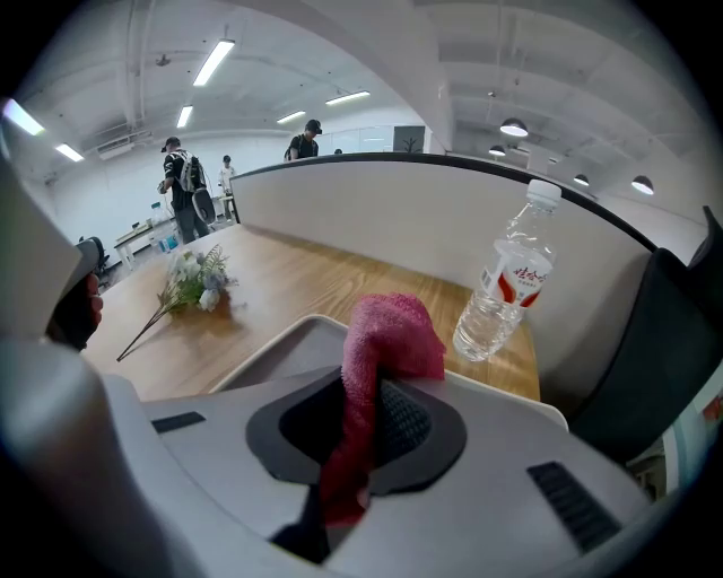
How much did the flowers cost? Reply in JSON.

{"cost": null, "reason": "can't tell from the photo"}

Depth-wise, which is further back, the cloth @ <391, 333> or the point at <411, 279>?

The point at <411, 279>.

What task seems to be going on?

Gripping a cloth above a table

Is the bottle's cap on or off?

The bottle's cap is on.

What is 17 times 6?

It's 102

